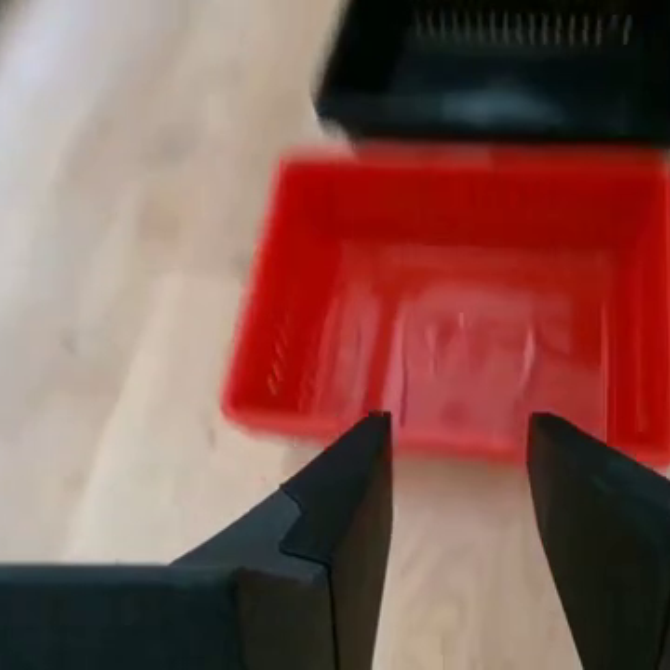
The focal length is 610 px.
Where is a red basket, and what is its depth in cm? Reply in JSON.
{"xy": [462, 298], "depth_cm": 27.9}
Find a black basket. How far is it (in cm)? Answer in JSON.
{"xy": [540, 71], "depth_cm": 33.0}
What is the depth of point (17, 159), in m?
0.367
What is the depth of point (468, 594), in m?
0.239
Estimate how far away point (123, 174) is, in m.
0.350
